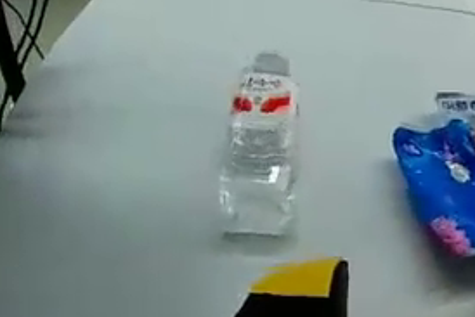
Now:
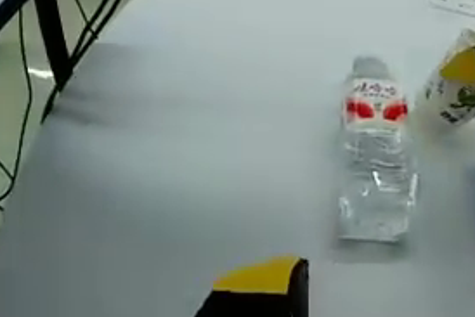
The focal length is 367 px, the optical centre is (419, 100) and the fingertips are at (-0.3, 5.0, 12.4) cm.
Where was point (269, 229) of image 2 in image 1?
[171, 227]
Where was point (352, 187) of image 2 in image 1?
[234, 182]
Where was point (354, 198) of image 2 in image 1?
[235, 192]
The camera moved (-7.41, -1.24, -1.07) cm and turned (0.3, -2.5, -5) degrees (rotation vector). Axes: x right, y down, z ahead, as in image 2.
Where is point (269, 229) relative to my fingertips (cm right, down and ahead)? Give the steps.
In image 1: (171, 227)
Lens distortion: too large to triangulate
Depth by eye ≈ 21.9 cm
Right of the camera ≈ -10.0 cm
Down from the camera ≈ 8.6 cm
From the fingertips = (right, down, depth) - fingertips = (-10.0, 8.6, 21.9) - (-0.3, 5.0, 12.4) = (-9.7, 3.6, 9.5) cm
Between the fingers? no
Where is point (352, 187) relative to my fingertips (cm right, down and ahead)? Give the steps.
In image 1: (234, 182)
Lens distortion: too large to triangulate
Depth by eye ≈ 23.5 cm
Right of the camera ≈ -4.4 cm
Down from the camera ≈ 5.8 cm
From the fingertips = (right, down, depth) - fingertips = (-4.4, 5.8, 23.5) - (-0.3, 5.0, 12.4) = (-4.1, 0.8, 11.1) cm
Between the fingers? no
